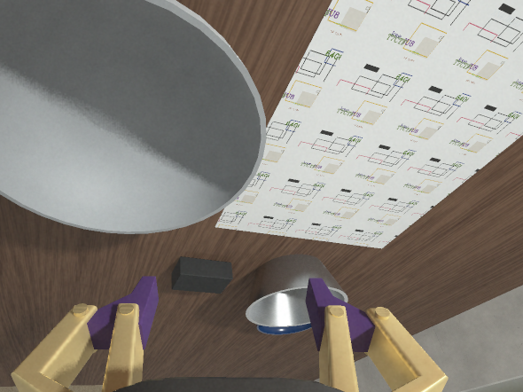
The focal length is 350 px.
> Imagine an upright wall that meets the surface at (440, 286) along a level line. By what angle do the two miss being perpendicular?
0 deg.
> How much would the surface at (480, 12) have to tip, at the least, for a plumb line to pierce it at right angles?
0 deg.
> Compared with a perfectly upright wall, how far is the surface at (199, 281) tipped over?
90 deg.
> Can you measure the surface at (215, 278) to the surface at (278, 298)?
4.6 inches.
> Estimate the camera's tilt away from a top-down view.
51 deg.
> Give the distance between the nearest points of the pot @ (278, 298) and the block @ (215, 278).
1.1 inches.
